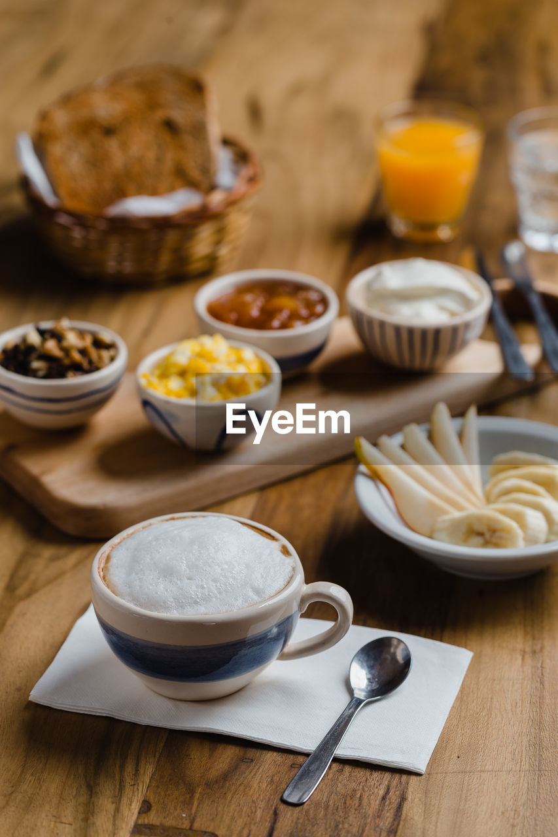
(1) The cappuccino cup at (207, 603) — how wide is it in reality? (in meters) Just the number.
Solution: 0.112
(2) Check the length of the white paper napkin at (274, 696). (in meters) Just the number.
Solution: 0.186
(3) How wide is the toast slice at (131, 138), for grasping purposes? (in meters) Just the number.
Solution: 0.097
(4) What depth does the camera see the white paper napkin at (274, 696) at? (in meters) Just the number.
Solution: 0.615
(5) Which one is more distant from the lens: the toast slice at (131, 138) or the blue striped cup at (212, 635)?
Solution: toast slice
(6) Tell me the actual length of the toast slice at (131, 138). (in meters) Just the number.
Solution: 0.142
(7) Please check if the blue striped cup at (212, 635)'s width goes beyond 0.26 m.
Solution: no
